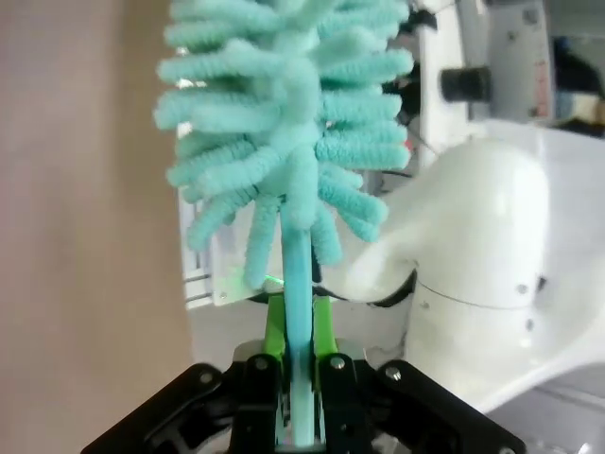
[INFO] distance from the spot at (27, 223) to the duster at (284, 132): 0.228 metres.
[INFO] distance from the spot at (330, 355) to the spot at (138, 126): 0.243 metres.
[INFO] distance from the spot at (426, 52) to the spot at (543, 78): 0.356 metres.
